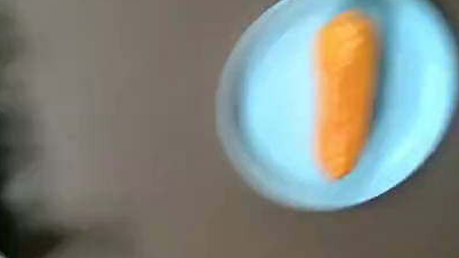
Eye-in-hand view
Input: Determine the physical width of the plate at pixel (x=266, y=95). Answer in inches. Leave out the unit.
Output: 7.8
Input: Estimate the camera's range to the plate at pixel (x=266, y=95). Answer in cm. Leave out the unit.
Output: 35.6
